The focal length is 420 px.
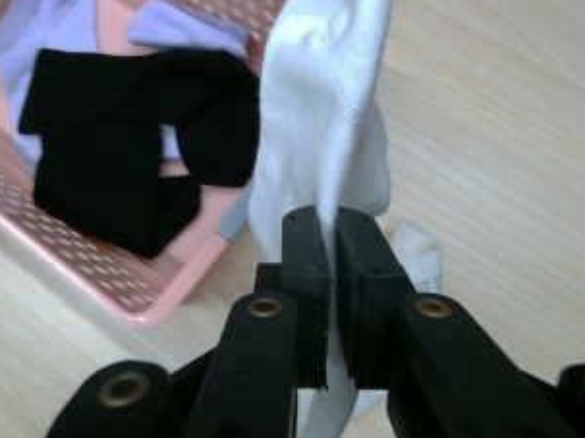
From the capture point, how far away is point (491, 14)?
33.2 centimetres

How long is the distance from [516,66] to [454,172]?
101mm

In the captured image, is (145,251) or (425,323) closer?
(425,323)

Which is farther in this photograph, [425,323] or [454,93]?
[454,93]

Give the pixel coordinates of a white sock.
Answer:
[325, 130]

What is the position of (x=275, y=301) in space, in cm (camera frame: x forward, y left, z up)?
(7.3, 0.3, -1.4)

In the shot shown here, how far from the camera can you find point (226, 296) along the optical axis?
29.8cm

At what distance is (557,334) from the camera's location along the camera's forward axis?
285 mm

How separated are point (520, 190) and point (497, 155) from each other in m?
0.030

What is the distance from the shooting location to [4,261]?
30.9cm

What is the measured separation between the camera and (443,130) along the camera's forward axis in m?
0.316

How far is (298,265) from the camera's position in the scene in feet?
0.267

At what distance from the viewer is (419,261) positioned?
282mm

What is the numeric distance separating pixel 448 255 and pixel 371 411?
0.391ft

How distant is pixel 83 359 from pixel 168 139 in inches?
6.63

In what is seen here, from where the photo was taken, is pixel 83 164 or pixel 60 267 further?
pixel 83 164

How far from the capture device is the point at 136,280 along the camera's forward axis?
0.911ft

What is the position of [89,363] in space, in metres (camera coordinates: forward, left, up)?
(0.293, 0.142, -0.102)
